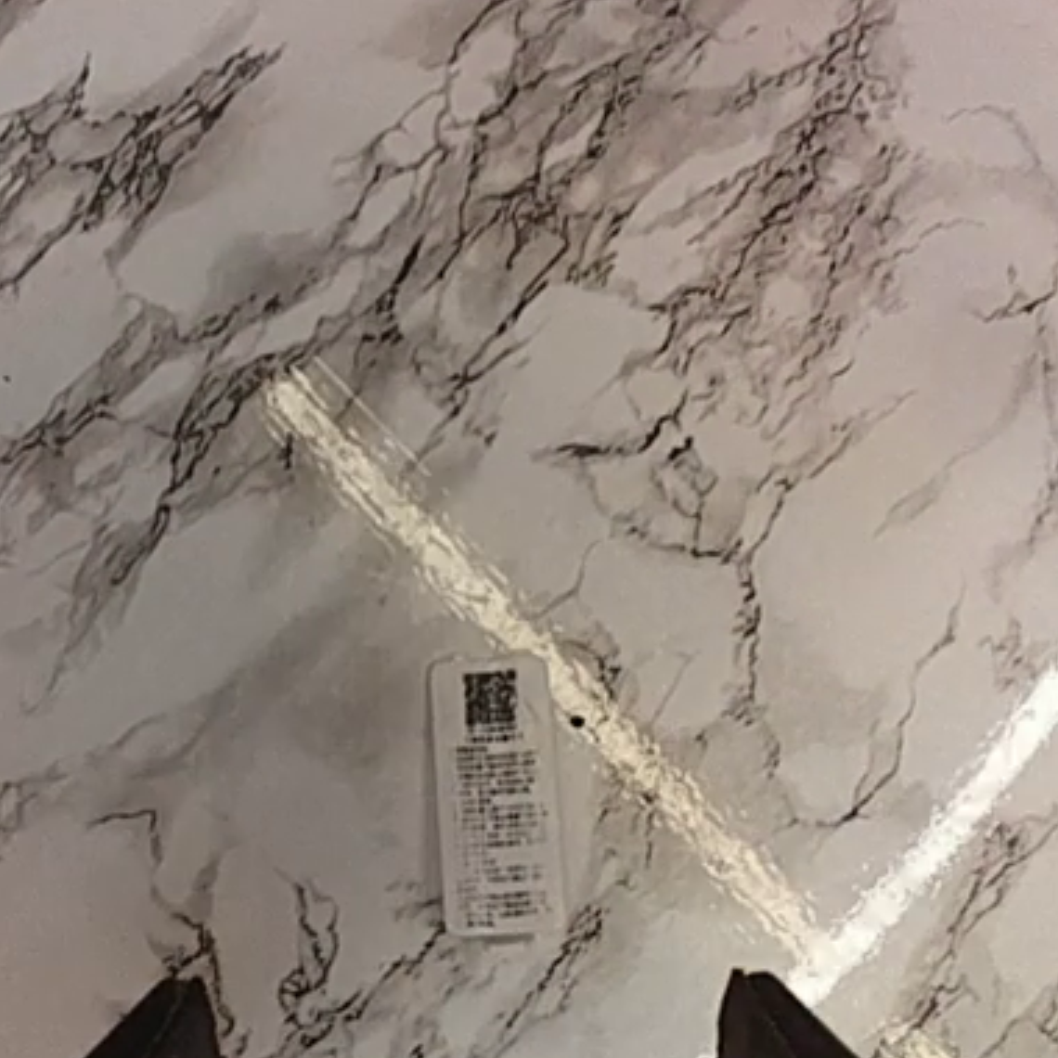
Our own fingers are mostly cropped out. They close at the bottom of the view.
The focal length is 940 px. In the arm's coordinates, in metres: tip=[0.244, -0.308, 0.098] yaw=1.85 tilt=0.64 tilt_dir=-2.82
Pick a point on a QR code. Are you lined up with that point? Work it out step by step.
QR code: at (491, 694)
Going straight down, the gripper lands at: (484, 902)
Error right in the picture ≈ 0.003 m
Error up in the picture ≈ 0.042 m
Picture right, in the arm's axes = (cos(yaw), sin(yaw)) = (cos(1.85), sin(1.85)) = (-0.276, 0.961)
Picture up, in the arm's axes = (-sin(yaw), cos(yaw)) = (-0.961, -0.276)
Move = error right × picture right + error up × picture up = 0.003 × (-0.276, 0.961) + 0.042 × (-0.961, -0.276) = (-0.041, -0.009) m
New position = tip + move = (0.244, -0.308) + (-0.041, -0.009) = (0.203, -0.317) m
Distance to move = √((-0.041)² + (-0.009)²) = 0.042 m
Lined up (within 0.02 m)? 0.042 ≥ 0.02, so no
